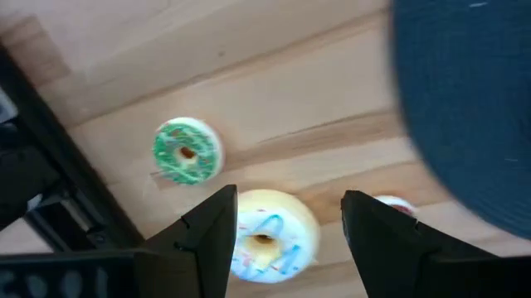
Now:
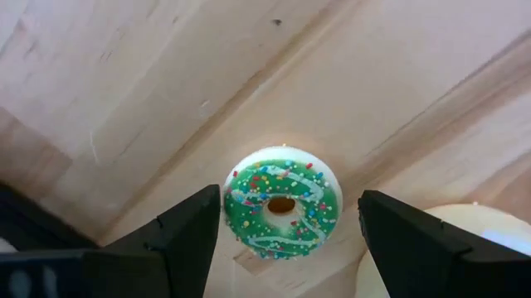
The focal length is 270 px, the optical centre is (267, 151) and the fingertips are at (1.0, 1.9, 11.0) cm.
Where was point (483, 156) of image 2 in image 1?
[310, 173]
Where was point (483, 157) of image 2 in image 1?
[310, 173]
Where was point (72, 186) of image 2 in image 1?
[64, 88]
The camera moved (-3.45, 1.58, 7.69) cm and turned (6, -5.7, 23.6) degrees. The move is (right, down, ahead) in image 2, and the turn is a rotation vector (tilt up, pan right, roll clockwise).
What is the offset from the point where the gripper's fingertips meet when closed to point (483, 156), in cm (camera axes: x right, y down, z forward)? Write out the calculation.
In image 1: (310, 173)
Lens distortion: small
Corrected for the turn = (310, 173) rotated by (-6, 5.7, -23.6) degrees = (349, 176)
Parallax in x = 349 - 483 = -134 px
Pixels from centre = 349 - 267 = 82 px
Depth = (focal length * move right - pixels from centre * move ahead) / parallax = (270 * (-3.45) - 82 * 7.69) / (-134) = (-931.5 - 630.58) / (-134) = -1562.08 / (-134) = 11.7 cm
Right of the camera = (x - centre x) * depth / focal length = (483 - 267) * 11.7 / 270 = 9.4 cm
Down from the camera = (y - centre y) * depth / focal length = (156 - 151) * 11.7 / 270 = 0.2 cm
From the fingertips = (right, down, depth) - fingertips = (9.4, 0.2, 11.7) - (1.0, 1.9, 11.0) = (8.4, -1.7, 0.7) cm
Would the fingertips close on that exact spot? no
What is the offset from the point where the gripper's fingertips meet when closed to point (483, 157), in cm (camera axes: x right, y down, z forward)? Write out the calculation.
In image 1: (310, 173)
Lens distortion: small
Corrected for the turn = (310, 173) rotated by (-6, 5.7, -23.6) degrees = (349, 176)
Parallax in x = 349 - 483 = -134 px
Pixels from centre = 349 - 267 = 82 px
Depth = (focal length * move right - pixels from centre * move ahead) / parallax = (270 * (-3.45) - 82 * 7.69) / (-134) = (-931.5 - 630.58) / (-134) = -1562.08 / (-134) = 11.7 cm
Right of the camera = (x - centre x) * depth / focal length = (483 - 267) * 11.7 / 270 = 9.4 cm
Down from the camera = (y - centre y) * depth / focal length = (157 - 151) * 11.7 / 270 = 0.3 cm
From the fingertips = (right, down, depth) - fingertips = (9.4, 0.3, 11.7) - (1.0, 1.9, 11.0) = (8.4, -1.6, 0.7) cm
Would the fingertips close on that exact spot? no
